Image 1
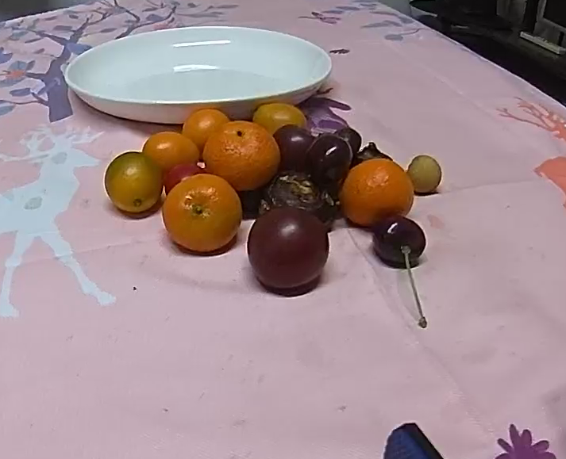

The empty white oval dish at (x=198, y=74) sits 48.9 centimeters from the camera.
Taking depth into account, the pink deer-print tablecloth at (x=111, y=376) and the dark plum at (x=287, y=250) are 10.1 centimeters apart.
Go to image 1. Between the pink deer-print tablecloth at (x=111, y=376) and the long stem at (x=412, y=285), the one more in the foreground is the pink deer-print tablecloth.
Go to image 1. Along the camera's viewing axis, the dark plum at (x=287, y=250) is 23.5 centimeters out.
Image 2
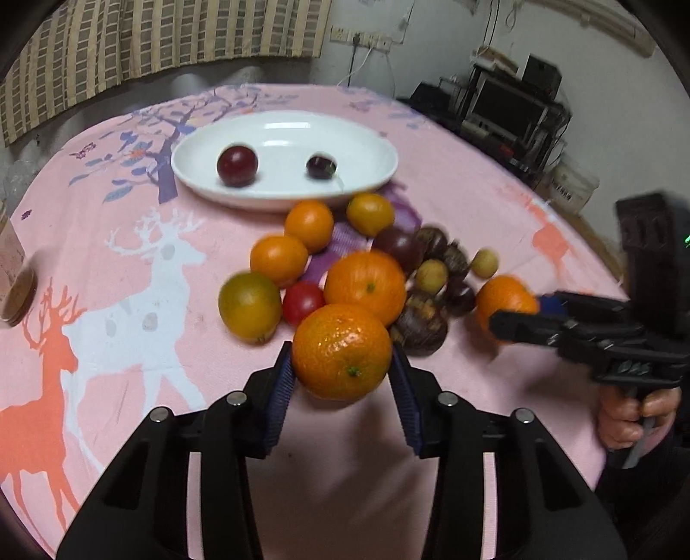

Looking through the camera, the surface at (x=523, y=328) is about 11.8 centimeters away.
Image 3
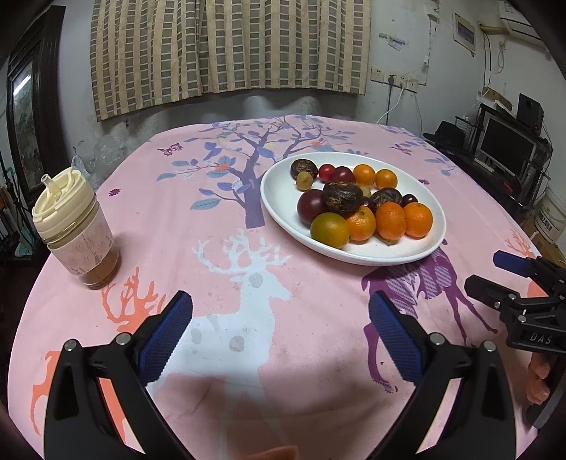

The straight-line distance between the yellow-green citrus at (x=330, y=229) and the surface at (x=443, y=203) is 27.7 centimeters.
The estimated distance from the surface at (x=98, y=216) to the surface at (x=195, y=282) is 12.6 centimeters.
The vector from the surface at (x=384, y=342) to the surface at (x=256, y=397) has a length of 10.0 centimeters.
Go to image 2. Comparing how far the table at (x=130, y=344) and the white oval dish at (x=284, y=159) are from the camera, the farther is the white oval dish.
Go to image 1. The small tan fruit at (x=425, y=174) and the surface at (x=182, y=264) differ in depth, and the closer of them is the surface at (x=182, y=264).
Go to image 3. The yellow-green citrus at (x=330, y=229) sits 19.9 centimeters from the camera.
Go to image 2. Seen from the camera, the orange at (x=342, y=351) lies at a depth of 9.9 centimeters.
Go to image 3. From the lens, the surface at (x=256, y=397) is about 12.2 centimeters away.
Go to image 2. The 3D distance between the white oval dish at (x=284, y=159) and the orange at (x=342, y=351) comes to 26.3 centimeters.
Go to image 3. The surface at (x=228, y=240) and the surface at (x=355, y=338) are 16.7 centimeters apart.
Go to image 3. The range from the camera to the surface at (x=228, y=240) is 24.3 centimeters.
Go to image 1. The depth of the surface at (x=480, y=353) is 21.8 centimeters.
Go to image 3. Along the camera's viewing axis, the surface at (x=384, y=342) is 8.7 centimeters out.
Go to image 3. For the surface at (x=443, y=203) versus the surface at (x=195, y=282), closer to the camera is the surface at (x=195, y=282).
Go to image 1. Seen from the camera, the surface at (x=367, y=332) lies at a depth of 22.7 centimeters.
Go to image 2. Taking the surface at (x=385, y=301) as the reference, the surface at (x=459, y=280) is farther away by 4.6 centimeters.
